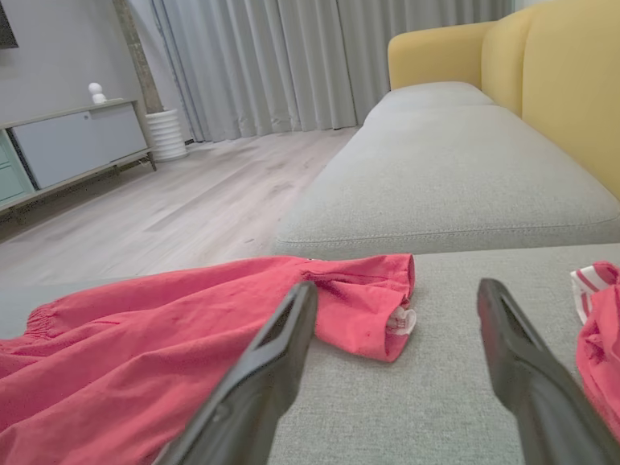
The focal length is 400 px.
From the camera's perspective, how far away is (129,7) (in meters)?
3.225

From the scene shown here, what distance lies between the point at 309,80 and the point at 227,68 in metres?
0.706

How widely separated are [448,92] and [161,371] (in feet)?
6.502

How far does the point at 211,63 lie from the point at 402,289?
383.7 cm

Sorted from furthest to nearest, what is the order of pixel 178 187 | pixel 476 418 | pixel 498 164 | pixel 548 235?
pixel 178 187, pixel 498 164, pixel 548 235, pixel 476 418

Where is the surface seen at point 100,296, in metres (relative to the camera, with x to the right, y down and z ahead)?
(-0.155, 0.049, 0.332)

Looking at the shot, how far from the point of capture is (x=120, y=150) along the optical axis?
278.2 centimetres

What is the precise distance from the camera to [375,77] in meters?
3.377

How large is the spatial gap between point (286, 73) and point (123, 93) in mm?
1241

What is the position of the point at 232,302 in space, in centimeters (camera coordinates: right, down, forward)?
(-5.2, 4.9, 28.9)

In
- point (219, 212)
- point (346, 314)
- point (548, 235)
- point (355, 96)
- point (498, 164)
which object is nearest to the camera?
point (346, 314)

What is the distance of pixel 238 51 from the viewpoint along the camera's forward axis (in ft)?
11.858

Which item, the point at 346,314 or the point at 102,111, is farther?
the point at 102,111

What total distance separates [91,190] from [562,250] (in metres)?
2.952

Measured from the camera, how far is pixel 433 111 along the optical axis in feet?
4.176

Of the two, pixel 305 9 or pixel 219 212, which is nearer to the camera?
pixel 219 212

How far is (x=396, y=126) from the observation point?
111.8 centimetres

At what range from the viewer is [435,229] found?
544 mm

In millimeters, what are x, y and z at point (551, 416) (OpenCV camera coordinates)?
(41, 32, 59)

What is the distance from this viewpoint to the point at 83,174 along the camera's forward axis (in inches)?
99.21

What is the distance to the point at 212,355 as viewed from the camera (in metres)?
0.251

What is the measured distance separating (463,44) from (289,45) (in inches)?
63.57

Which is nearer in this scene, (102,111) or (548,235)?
(548,235)
